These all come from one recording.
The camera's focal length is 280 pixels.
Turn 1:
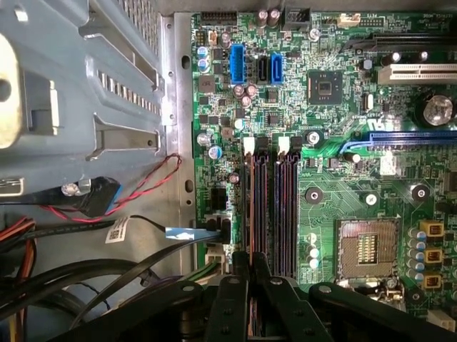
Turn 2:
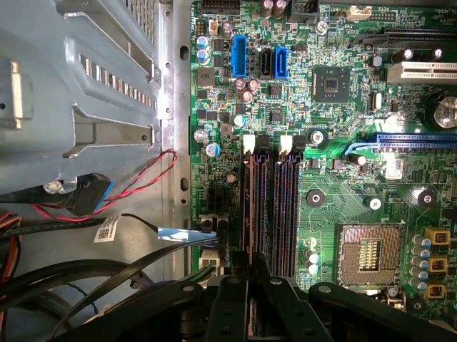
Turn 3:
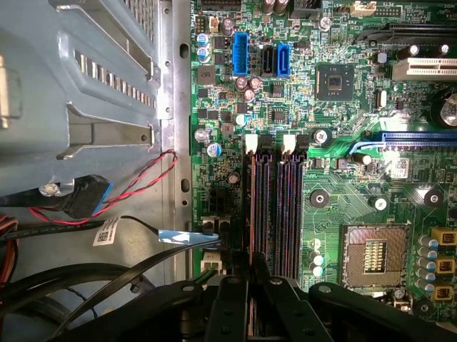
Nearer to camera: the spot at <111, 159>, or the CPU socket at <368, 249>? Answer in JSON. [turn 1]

{"answer": "spot at <111, 159>"}

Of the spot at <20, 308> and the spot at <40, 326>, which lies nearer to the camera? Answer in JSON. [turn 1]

{"answer": "spot at <20, 308>"}

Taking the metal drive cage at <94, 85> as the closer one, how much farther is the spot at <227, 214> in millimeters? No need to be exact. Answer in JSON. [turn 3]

{"answer_mm": 91}

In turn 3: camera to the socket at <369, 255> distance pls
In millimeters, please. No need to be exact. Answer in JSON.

{"answer_mm": 182}

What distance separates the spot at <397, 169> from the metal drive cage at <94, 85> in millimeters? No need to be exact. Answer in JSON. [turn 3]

{"answer_mm": 176}

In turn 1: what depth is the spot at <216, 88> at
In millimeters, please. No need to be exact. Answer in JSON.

{"answer_mm": 182}

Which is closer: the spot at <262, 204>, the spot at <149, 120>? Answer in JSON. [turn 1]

{"answer": "spot at <149, 120>"}

